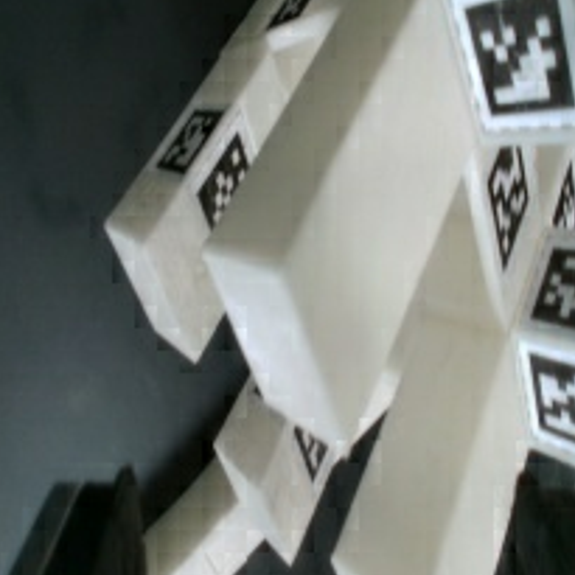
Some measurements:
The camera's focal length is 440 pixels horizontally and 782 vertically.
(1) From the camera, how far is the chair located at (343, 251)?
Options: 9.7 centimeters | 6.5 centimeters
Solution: 9.7 centimeters
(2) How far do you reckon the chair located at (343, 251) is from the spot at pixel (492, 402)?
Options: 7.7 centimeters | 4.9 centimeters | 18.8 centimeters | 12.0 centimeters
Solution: 7.7 centimeters
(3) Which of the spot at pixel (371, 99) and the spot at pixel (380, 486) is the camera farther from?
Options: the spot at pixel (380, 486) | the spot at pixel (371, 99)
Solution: the spot at pixel (380, 486)
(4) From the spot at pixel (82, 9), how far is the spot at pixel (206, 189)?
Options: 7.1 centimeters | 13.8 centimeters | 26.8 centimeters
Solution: 7.1 centimeters
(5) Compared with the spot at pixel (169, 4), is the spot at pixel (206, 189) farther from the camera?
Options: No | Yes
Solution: No
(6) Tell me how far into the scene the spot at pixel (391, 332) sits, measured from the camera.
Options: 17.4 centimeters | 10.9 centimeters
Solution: 10.9 centimeters
